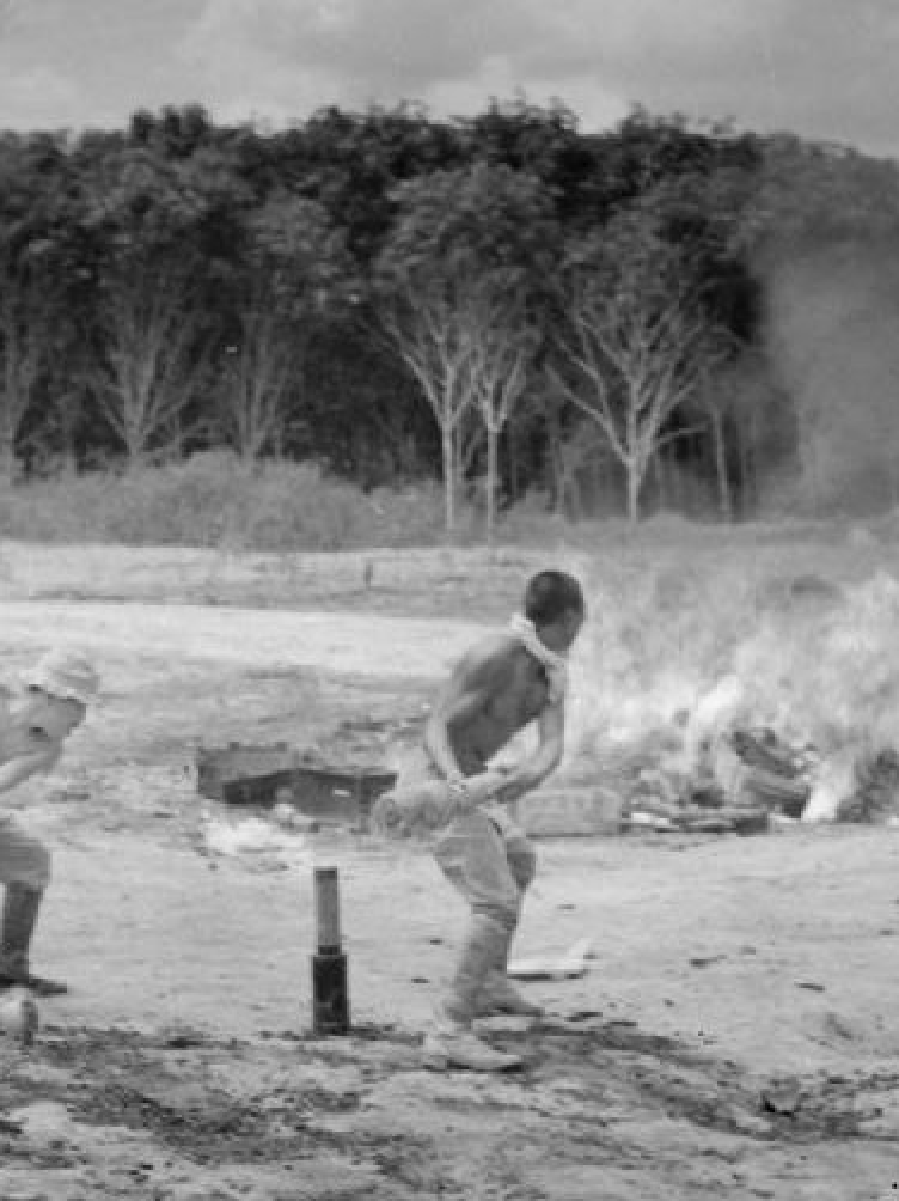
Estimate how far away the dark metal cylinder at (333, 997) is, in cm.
769.5
